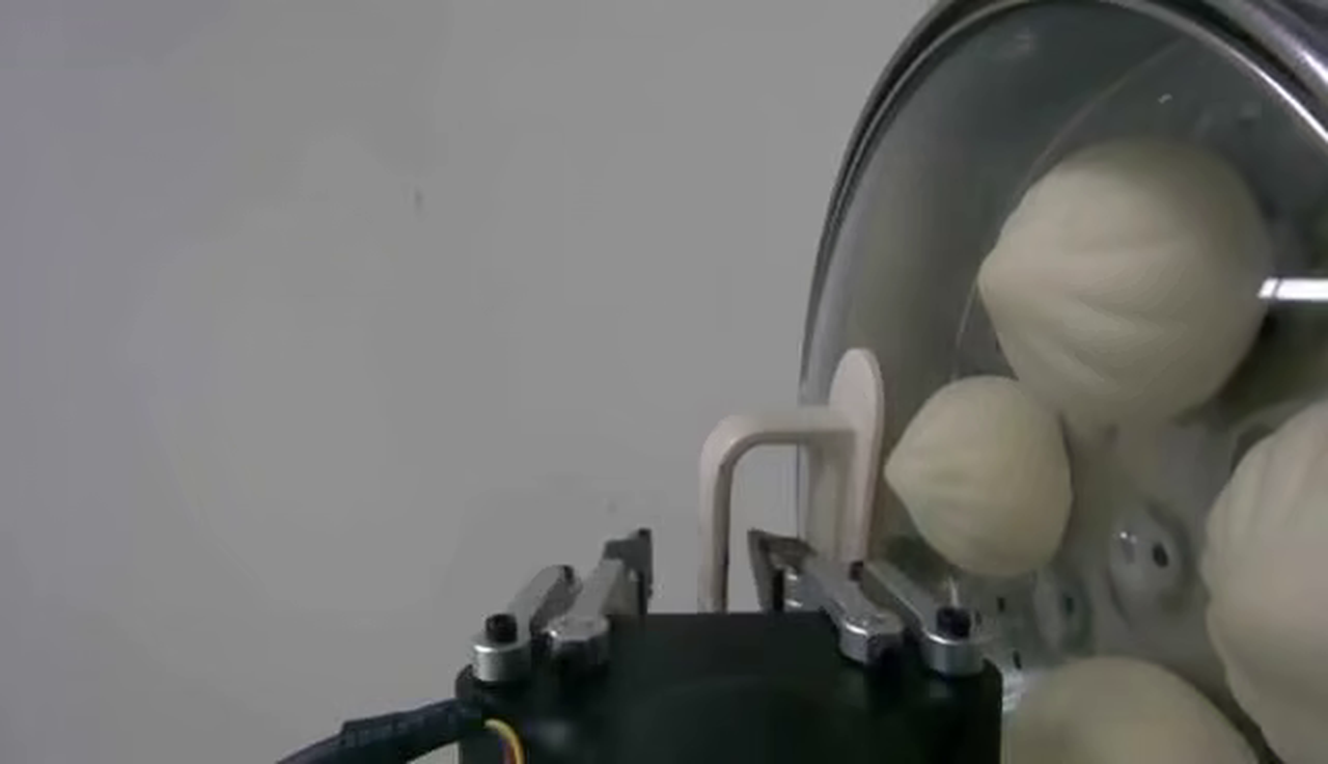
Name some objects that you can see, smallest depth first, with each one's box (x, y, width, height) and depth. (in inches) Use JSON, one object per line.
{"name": "white steamed bun", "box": [1201, 403, 127, 361], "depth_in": 4.3}
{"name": "white steamed bun", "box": [977, 139, 293, 285], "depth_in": 6.3}
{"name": "white steamed bun", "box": [1002, 658, 253, 106], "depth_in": 7.2}
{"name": "white steamed bun", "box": [884, 376, 187, 201], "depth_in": 9.5}

